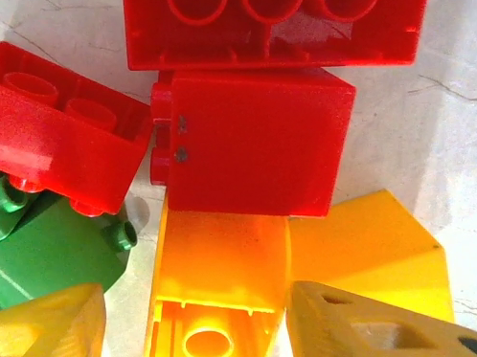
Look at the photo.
In 'from the camera, the larger red block seen at (249, 143) is on the ___ of the yellow lego seen at (369, 250)', which option is correct, right or left?
1) left
2) right

1) left

If you pull the yellow lego seen at (369, 250) toward the centre of the photo, on which side of it are you, right or left?
1) left
2) right

1) left

Suppose you tipped the photo onto its side so its top edge faced right. Which of the larger red block seen at (249, 143) or the yellow lego seen at (369, 250) would sit nearer the right edge?
1) the larger red block
2) the yellow lego

1) the larger red block

